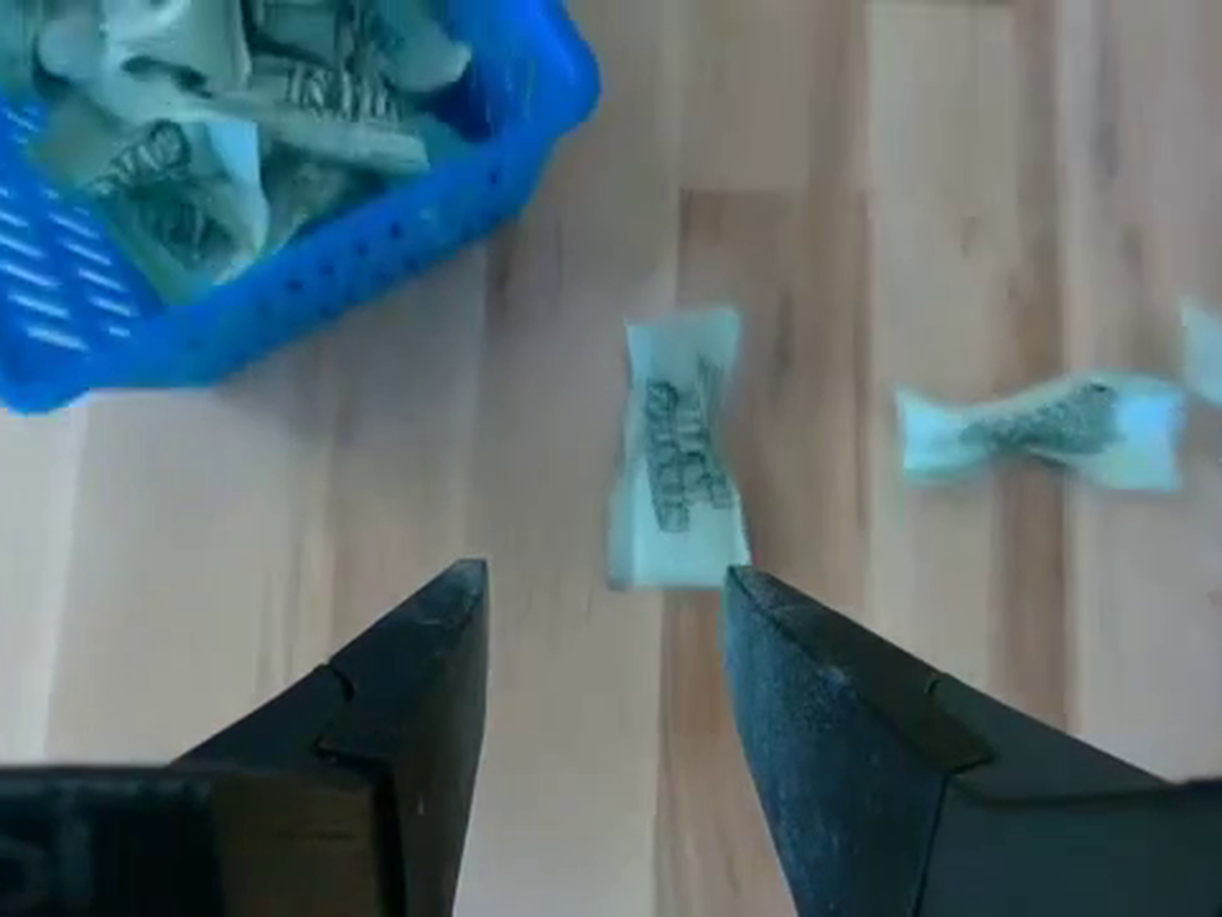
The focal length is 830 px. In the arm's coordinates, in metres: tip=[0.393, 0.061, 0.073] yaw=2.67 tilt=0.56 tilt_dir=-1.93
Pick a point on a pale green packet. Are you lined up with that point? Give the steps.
Pale green packet: at (675, 543)
Going straight down, the gripper lands at: (612, 621)
Gap right in the image ≈ 0.014 m
Gap up in the image ≈ 0.016 m
Image right, in the arm's axes = (cos(yaw), sin(yaw)) = (cos(2.67), sin(2.67)) = (-0.891, 0.454)
Image up, in the arm's axes = (-sin(yaw), cos(yaw)) = (-0.454, -0.891)
Move = gap right × image right + gap up × image up = 0.014 × (-0.891, 0.454) + 0.016 × (-0.454, -0.891) = (-0.020, -0.008) m
Target = tip + move = (0.393, 0.061) + (-0.020, -0.008) = (0.373, 0.053) m
Length of the move = √((-0.020)² + (-0.008)²) = 0.022 m
Lined up (within 0.02 m)? 0.022 ≥ 0.02, so no
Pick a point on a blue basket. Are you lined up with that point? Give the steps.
Blue basket: at (70, 329)
Going straight down, the gripper lands at: (612, 621)
Gap right in the image ≈ -0.101 m
Gap up in the image ≈ 0.052 m
Image right, in the arm's axes = (cos(yaw), sin(yaw)) = (cos(2.67), sin(2.67)) = (-0.891, 0.454)
Image up, in the arm's axes = (-sin(yaw), cos(yaw)) = (-0.454, -0.891)
Move = gap right × image right + gap up × image up = -0.101 × (-0.891, 0.454) + 0.052 × (-0.454, -0.891) = (0.066, -0.092) m
Target = tip + move = (0.393, 0.061) + (0.066, -0.092) = (0.459, -0.031) m
Length of the move = √(0.066² + (-0.092)²) = 0.113 m
Lined up (within 0.02 m)? 0.113 ≥ 0.02, so no
